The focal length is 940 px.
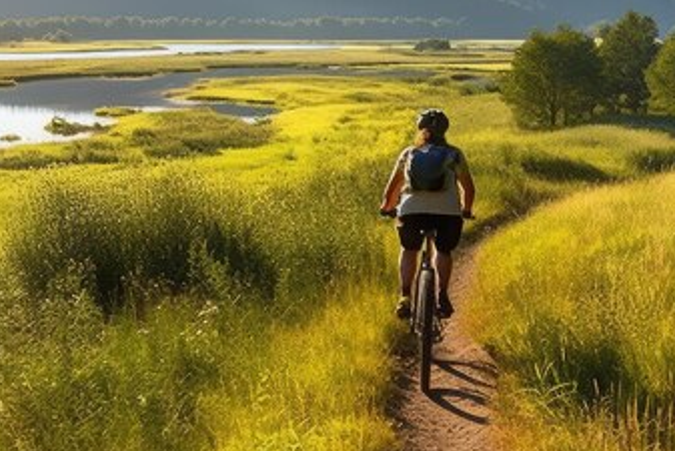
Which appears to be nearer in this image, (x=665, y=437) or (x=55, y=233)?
(x=665, y=437)

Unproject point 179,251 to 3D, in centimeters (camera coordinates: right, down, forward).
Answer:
(-286, 47, 1675)

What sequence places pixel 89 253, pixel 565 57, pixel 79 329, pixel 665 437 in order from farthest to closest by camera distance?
1. pixel 565 57
2. pixel 89 253
3. pixel 79 329
4. pixel 665 437

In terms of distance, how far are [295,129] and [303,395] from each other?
58365mm

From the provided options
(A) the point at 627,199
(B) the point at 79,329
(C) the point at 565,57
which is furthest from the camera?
(C) the point at 565,57

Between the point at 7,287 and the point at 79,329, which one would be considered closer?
the point at 79,329

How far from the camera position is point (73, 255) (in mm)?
16126

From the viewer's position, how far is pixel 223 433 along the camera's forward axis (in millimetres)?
7805

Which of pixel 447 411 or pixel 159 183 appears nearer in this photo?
pixel 447 411

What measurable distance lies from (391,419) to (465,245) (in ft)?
39.3

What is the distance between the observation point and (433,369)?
10.5 m

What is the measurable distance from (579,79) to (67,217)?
5241cm

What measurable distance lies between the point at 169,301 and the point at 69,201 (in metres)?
4.88

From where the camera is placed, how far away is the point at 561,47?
62.7 m

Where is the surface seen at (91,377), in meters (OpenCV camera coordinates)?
(-2.35, 1.46, 8.84)

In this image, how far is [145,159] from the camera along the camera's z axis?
5003cm

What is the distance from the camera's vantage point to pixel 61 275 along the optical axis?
49.6 feet

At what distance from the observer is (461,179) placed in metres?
10.4

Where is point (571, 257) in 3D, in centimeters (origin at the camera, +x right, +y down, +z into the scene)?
(350, 47, 1462)

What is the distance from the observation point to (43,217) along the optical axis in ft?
55.1

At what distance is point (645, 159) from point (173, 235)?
98.3ft

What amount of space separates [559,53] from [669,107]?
18786mm

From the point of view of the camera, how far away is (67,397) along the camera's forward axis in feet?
27.4
